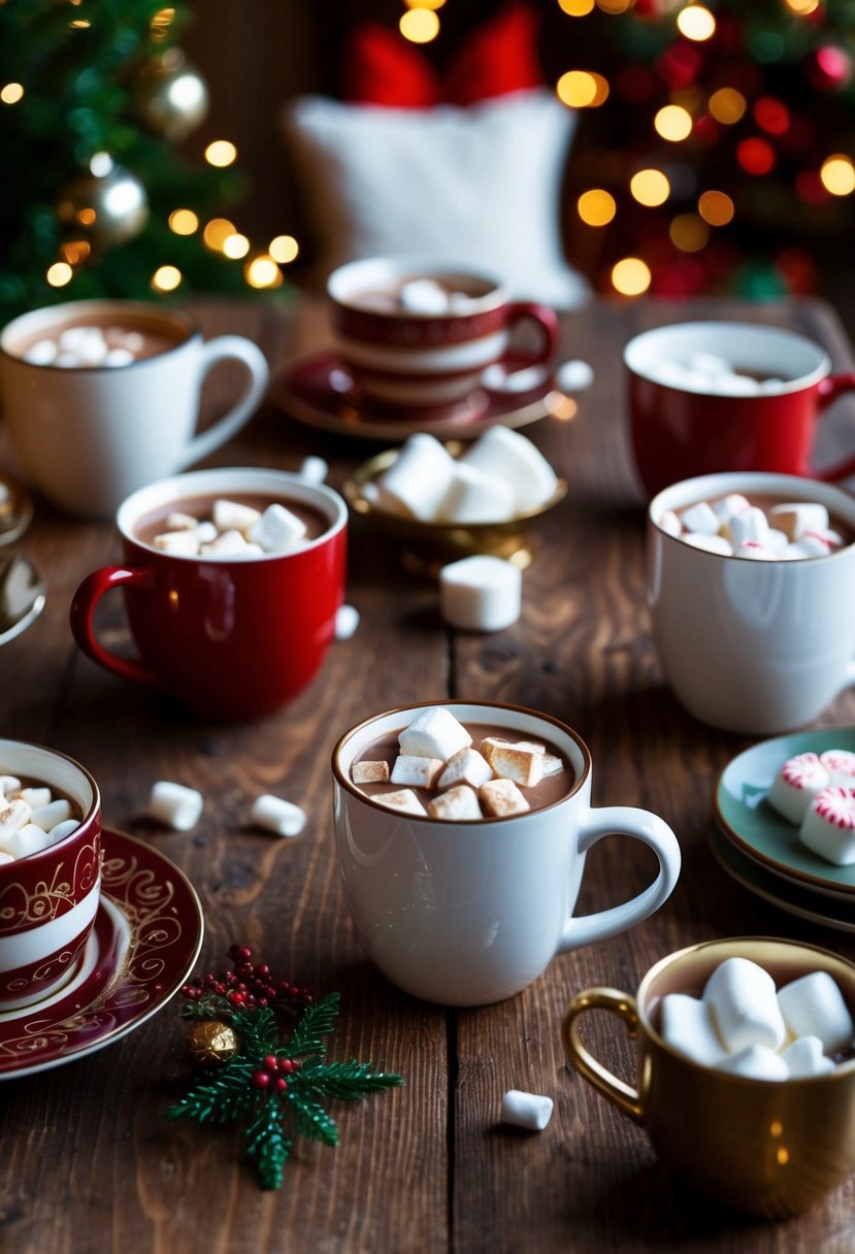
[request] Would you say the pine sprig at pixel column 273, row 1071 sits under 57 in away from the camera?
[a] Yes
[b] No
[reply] [a]
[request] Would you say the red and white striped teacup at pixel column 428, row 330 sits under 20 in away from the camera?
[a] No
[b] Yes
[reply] [a]
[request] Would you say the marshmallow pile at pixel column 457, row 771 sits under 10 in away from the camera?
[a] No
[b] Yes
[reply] [a]
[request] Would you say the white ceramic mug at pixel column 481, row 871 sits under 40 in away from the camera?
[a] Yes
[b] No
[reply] [a]
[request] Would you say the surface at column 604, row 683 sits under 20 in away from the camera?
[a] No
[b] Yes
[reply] [a]
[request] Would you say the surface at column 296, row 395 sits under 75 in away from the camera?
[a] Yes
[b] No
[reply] [a]
